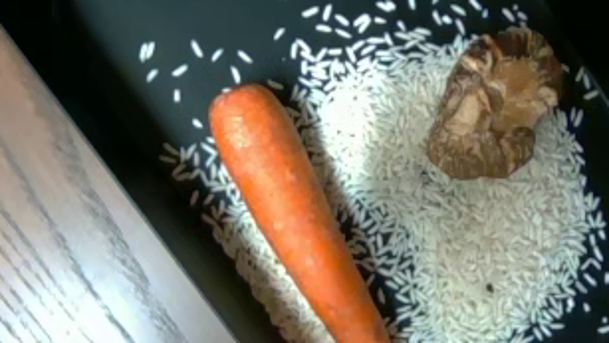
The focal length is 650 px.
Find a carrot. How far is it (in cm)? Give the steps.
Location: (256, 135)
Opposite edges: (282, 262), (341, 233)
Size in the image = sqrt((341 - 282)**2 + (262 - 233)**2) = 66 px
Real size ~ 2.4 cm
Depth = focal length * real size / size in the image = 650 * 2.4 / 66 = 23.6 cm
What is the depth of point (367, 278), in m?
0.262
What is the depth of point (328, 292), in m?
0.240
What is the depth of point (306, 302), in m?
0.257
